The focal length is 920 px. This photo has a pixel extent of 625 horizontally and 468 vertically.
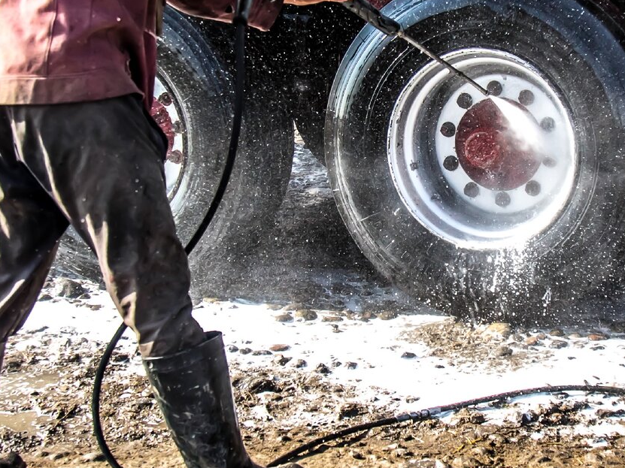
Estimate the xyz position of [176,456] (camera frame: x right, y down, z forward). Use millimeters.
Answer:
(-379, 622, 2622)

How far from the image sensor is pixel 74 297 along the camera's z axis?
4018 millimetres

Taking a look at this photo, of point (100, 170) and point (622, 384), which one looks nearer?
point (100, 170)

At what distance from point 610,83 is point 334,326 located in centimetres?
136

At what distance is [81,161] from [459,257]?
173cm

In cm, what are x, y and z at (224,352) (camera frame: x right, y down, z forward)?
(-21, 28, 224)

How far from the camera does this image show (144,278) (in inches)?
83.9

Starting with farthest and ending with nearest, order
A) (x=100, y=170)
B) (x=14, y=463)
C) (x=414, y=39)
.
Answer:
(x=414, y=39), (x=14, y=463), (x=100, y=170)

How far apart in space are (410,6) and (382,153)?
57cm

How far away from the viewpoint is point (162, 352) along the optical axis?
2172 millimetres

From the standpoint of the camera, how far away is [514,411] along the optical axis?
9.04ft

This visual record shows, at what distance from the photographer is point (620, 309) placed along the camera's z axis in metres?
3.53

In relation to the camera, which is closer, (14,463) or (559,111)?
(14,463)

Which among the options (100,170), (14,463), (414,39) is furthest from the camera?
(414,39)

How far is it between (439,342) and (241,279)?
110 centimetres

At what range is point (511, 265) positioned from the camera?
3.34 meters

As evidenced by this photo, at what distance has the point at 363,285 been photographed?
3.99 meters

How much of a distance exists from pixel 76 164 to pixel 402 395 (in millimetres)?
1341

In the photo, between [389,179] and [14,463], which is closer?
[14,463]

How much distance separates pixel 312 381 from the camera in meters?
3.06

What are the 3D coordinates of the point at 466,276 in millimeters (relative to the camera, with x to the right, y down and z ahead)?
(576, 158, 3426)

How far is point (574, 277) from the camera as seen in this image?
10.7 ft

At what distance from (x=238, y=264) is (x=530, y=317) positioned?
4.32 feet
